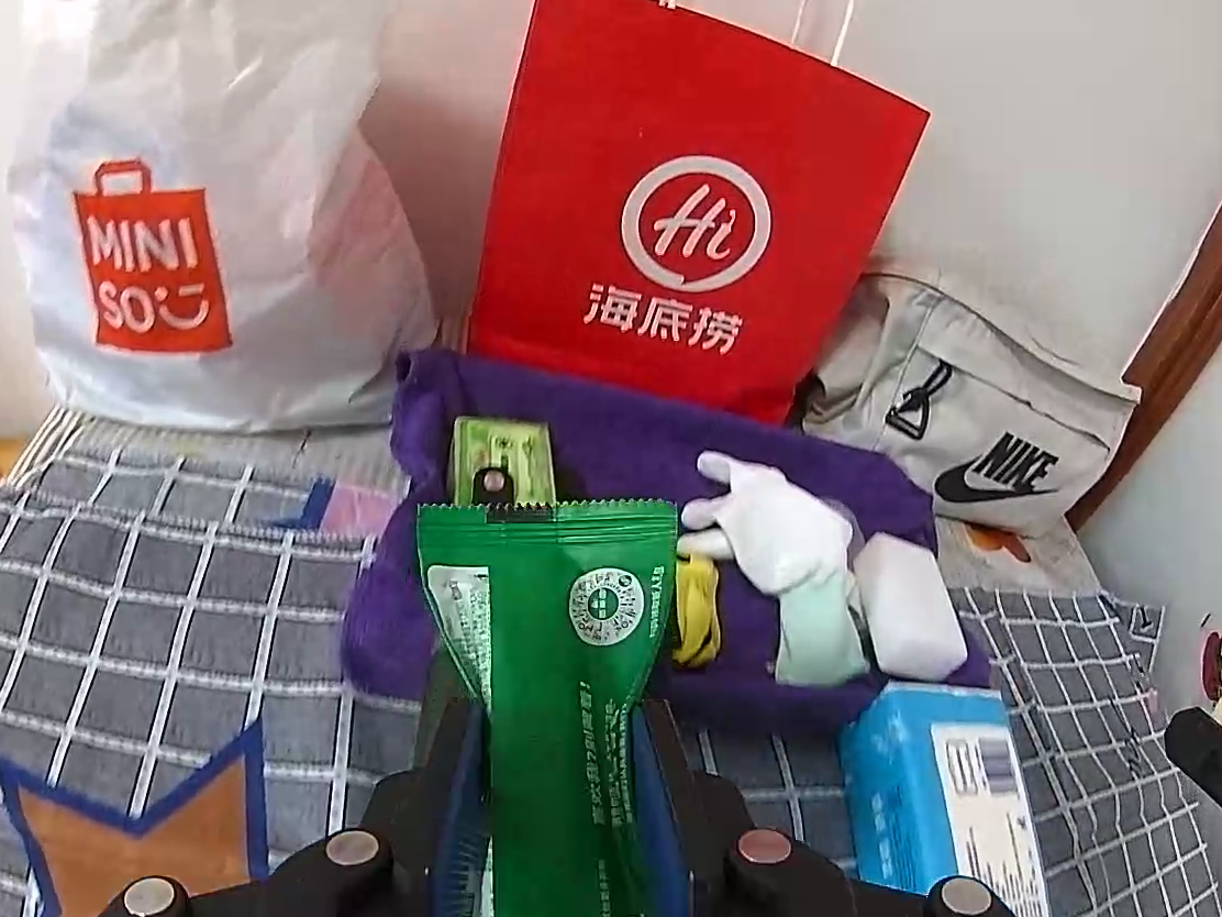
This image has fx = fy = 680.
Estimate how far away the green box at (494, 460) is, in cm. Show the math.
True span ≈ 5.5 cm
Edge pixels: (452, 460), (552, 460)
Span in the image = 552 - 452 = 100 px
Distance = focal length * true span / span in the image = 680 * 5.5 / 100 = 37.4 cm
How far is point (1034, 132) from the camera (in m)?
0.371
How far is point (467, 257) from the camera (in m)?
0.441
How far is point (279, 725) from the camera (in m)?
0.269
